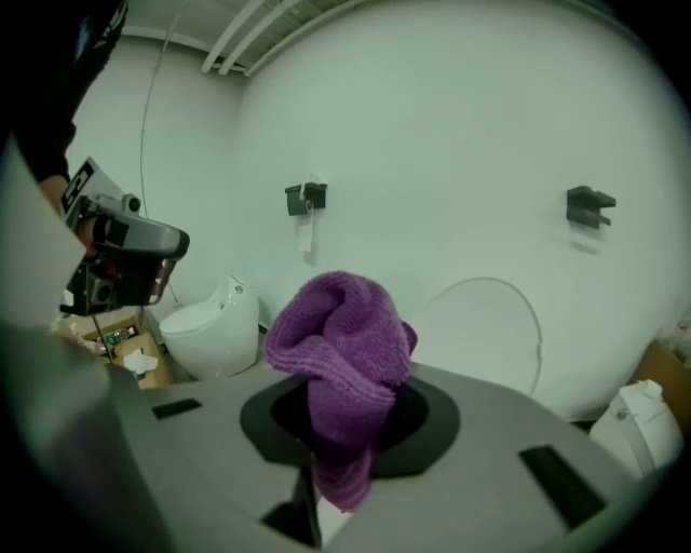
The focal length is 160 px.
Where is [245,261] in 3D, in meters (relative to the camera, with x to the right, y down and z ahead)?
(-0.854, -0.109, 1.221)

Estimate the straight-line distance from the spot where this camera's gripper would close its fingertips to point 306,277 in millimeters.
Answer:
825

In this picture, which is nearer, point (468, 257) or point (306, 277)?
point (468, 257)

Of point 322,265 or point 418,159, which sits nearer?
point 418,159

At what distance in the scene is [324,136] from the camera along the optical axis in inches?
25.10

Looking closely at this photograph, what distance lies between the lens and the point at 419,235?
55.8 centimetres

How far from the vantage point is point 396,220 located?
586 millimetres

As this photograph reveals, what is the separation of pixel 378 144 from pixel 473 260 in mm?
567

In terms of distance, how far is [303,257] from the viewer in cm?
87.1

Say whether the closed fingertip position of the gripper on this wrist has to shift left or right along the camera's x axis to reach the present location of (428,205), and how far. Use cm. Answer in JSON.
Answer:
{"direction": "right", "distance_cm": 28.8}

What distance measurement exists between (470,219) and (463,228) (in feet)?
0.121

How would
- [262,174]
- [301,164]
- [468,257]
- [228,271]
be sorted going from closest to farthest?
[468,257] < [301,164] < [262,174] < [228,271]

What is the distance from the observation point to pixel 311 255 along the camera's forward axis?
0.840 metres

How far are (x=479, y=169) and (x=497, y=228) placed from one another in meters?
0.206

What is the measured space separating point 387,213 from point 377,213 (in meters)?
0.040

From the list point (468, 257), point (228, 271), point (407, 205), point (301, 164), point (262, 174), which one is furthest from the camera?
point (228, 271)

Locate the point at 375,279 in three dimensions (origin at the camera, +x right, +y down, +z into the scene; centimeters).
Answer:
(11.4, 1.8, 69.0)

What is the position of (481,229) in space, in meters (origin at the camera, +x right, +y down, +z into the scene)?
(0.439, -0.151, 0.443)

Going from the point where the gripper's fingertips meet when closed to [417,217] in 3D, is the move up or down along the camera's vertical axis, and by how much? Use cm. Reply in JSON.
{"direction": "up", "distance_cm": 26.1}

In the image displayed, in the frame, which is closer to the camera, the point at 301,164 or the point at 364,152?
the point at 364,152

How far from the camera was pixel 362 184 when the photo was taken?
0.615 metres

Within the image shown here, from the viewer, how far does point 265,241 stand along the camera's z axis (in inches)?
40.11

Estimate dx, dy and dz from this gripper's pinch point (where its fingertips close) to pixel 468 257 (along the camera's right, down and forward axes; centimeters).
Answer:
(41.8, -11.3, 37.9)

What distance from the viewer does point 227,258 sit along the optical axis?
1.267 m

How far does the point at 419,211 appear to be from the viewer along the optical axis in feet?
1.760

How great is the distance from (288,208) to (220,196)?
970 mm

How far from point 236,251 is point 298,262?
79.8 cm
